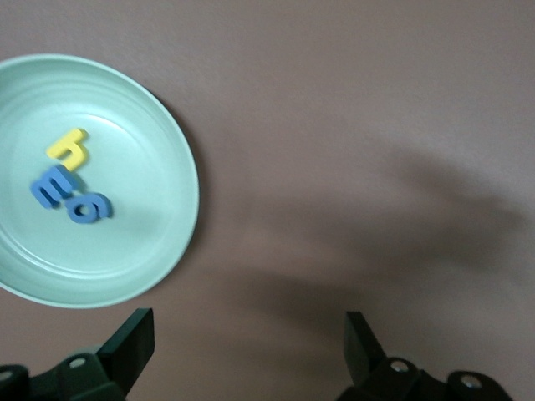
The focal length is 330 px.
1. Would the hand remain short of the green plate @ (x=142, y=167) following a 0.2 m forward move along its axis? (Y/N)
N.
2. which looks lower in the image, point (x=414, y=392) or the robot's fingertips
Point (x=414, y=392).
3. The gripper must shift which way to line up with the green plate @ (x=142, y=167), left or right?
left
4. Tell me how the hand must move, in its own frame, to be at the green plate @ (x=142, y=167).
0.098 m left / 0.083 m up / 0.118 m forward.
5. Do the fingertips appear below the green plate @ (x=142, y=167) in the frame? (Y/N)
Y.
